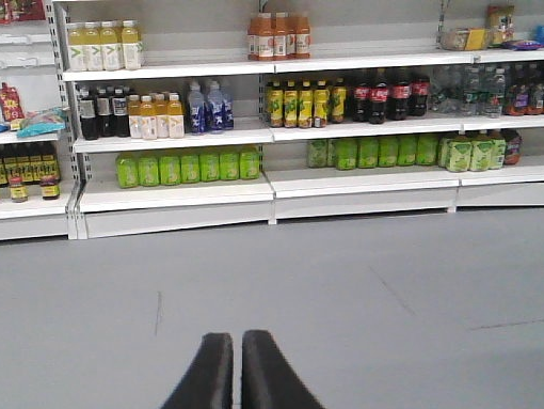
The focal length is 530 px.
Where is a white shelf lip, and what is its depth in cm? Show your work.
Position in the image: (101, 197)
Edge pixels: (82, 197), (272, 192)
Apparent size = sqrt((272 - 82)**2 + (197 - 192)**2) = 190 px
Real size ~ 87.8 cm
Distance = focal length * real size / apparent size = 530 * 87.8 / 190 = 244.9 cm
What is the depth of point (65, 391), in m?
1.514
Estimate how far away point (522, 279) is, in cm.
194.0
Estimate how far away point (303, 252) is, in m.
2.256
